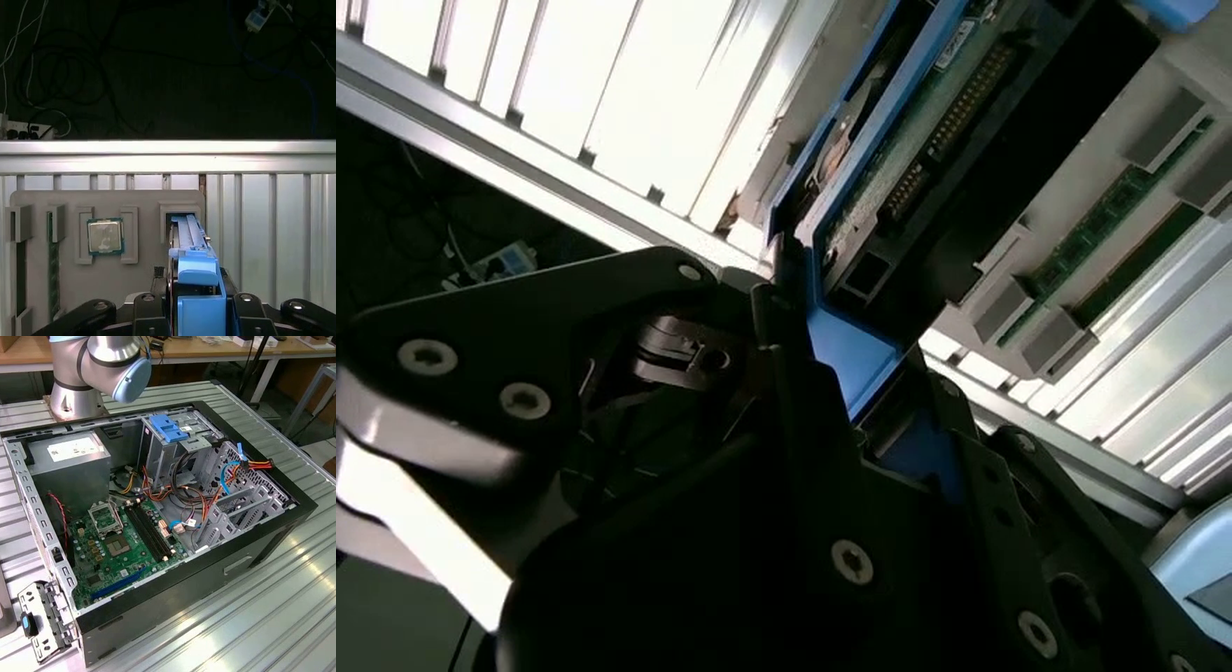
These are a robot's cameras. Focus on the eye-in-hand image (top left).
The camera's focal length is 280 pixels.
Q1. Along the viewing direction, how far away is the grey fixture tray at pixel x=143, y=199? No need to be exact.
A1. 0.30 meters.

Q2. Along the viewing direction, how far away is the CPU at pixel x=105, y=236? No need to be exact.
A2. 0.28 meters.

Q3. Along the viewing direction, how far away is the ribbed metal counter at pixel x=303, y=232? No need to be exact.
A3. 0.31 meters.

Q4. Along the viewing direction, how far away is the disk at pixel x=191, y=239? No need to be exact.
A4. 0.17 meters.

Q5. Along the viewing direction, how far away is the spot at x=216, y=55? No need to be exact.
A5. 1.14 meters.

Q6. Along the viewing direction, how far away is the spot at x=249, y=318? No need to be exact.
A6. 0.09 meters.

Q7. Give me the depth of the spot at x=157, y=277. No need to be exact.
A7. 0.14 meters.

Q8. The spot at x=143, y=159 is how far from the camera? No need to be exact.
A8. 0.31 meters.

